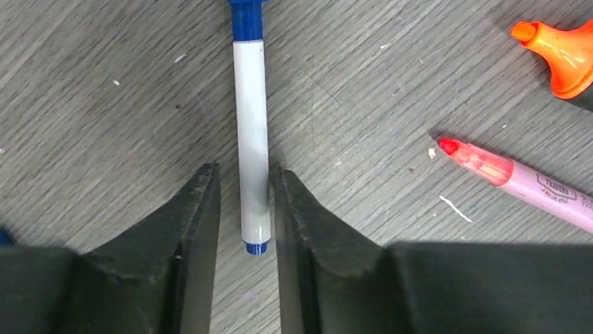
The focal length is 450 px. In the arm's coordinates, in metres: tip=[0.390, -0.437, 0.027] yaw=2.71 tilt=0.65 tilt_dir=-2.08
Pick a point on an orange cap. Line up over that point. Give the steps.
Orange cap: at (577, 55)
Where the gripper would land: (245, 173)
Error right in the picture ≈ 0.098 m
Error up in the picture ≈ 0.041 m
Picture right, in the arm's axes = (cos(yaw), sin(yaw)) = (cos(2.71), sin(2.71)) = (-0.908, 0.418)
Picture up, in the arm's axes = (-sin(yaw), cos(yaw)) = (-0.418, -0.908)
Move = error right × picture right + error up × picture up = 0.098 × (-0.908, 0.418) + 0.041 × (-0.418, -0.908) = (-0.106, 0.004) m
Goal = tip + move = (0.390, -0.437) + (-0.106, 0.004) = (0.284, -0.433) m
Distance to move = √((-0.106)² + 0.004²) = 0.106 m
Lined up already (within 0.02 m)? 0.106 ≥ 0.02, so no
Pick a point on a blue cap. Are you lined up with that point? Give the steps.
Blue cap: at (255, 249)
Where the gripper would land: (245, 173)
Error right in the picture ≈ 0.003 m
Error up in the picture ≈ -0.026 m
Picture right, in the arm's axes = (cos(yaw), sin(yaw)) = (cos(2.71), sin(2.71)) = (-0.908, 0.418)
Picture up, in the arm's axes = (-sin(yaw), cos(yaw)) = (-0.418, -0.908)
Move = error right × picture right + error up × picture up = 0.003 × (-0.908, 0.418) + (-0.026) × (-0.418, -0.908) = (0.008, 0.025) m
Goal = tip + move = (0.390, -0.437) + (0.008, 0.025) = (0.398, -0.412) m
Distance to move = √(0.008² + 0.025²) = 0.026 m
Lined up (within 0.02 m)? 0.026 ≥ 0.02, so no
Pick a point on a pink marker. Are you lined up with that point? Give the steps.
Pink marker: at (523, 183)
Where the gripper would land: (245, 173)
Error right in the picture ≈ 0.093 m
Error up in the picture ≈ -0.003 m
Picture right, in the arm's axes = (cos(yaw), sin(yaw)) = (cos(2.71), sin(2.71)) = (-0.908, 0.418)
Picture up, in the arm's axes = (-sin(yaw), cos(yaw)) = (-0.418, -0.908)
Move = error right × picture right + error up × picture up = 0.093 × (-0.908, 0.418) + (-0.003) × (-0.418, -0.908) = (-0.083, 0.042) m
Goal = tip + move = (0.390, -0.437) + (-0.083, 0.042) = (0.307, -0.395) m
Distance to move = √((-0.083)² + 0.042²) = 0.093 m
Lined up (within 0.02 m)? 0.093 ≥ 0.02, so no
